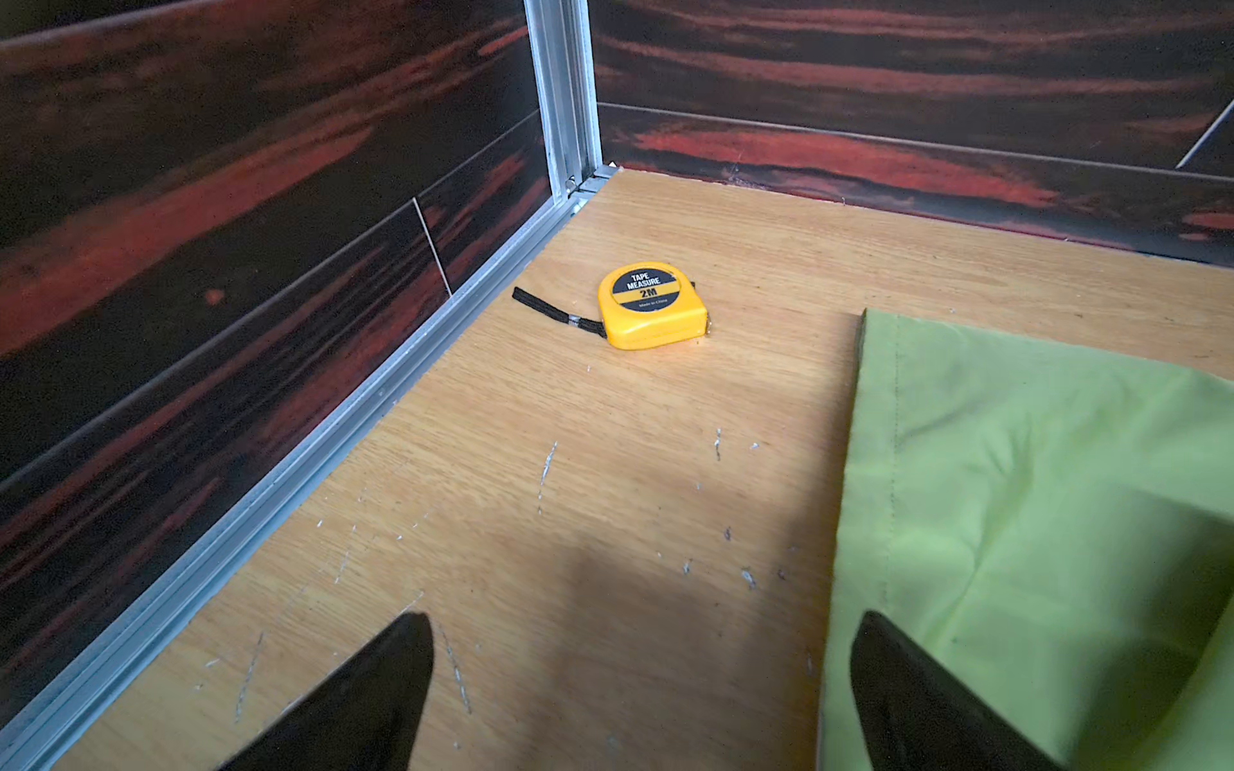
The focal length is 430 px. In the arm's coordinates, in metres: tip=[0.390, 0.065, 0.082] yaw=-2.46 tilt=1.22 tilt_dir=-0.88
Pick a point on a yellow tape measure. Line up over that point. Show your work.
Yellow tape measure: at (653, 311)
Going straight down, the gripper lands at: (639, 711)
Gap right in the picture ≈ 0.011 m
Gap up in the picture ≈ 0.175 m
Picture right, in the arm's axes = (cos(yaw), sin(yaw)) = (cos(-2.46), sin(-2.46)) = (-0.777, -0.630)
Picture up, in the arm's axes = (-sin(yaw), cos(yaw)) = (0.630, -0.777)
Move = gap right * picture right + gap up * picture up = 0.011 * (-0.777, -0.630) + 0.175 * (0.630, -0.777) = (0.102, -0.143) m
Goal = tip + move = (0.390, 0.065) + (0.102, -0.143) = (0.492, -0.078) m
Distance to move = sqrt(0.102^2 + (-0.143)^2) = 0.176 m
Lined up before moving (within 0.02 m)? 0.176 >= 0.02, so no
